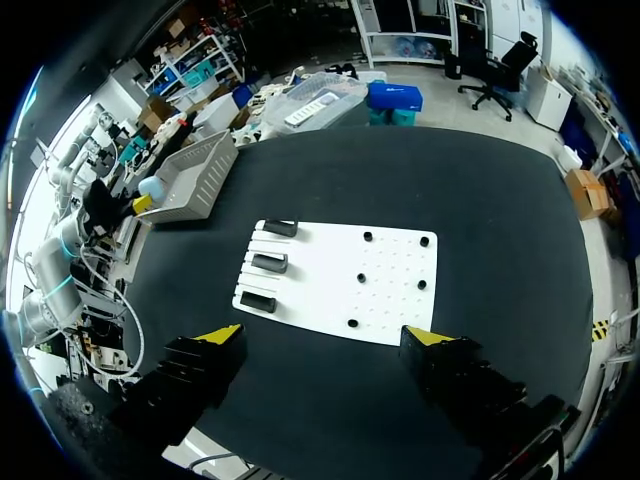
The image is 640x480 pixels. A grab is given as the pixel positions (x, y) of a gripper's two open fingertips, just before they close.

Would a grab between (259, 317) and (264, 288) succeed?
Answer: Yes

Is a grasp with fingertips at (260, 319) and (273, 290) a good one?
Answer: Yes

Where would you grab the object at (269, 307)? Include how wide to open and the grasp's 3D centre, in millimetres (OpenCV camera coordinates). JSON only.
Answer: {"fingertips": [[259, 316], [266, 289]], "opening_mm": 43, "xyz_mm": [-91, 78, 298]}

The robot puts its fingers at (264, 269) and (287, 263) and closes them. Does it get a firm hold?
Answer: No

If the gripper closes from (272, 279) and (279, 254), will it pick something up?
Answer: Yes

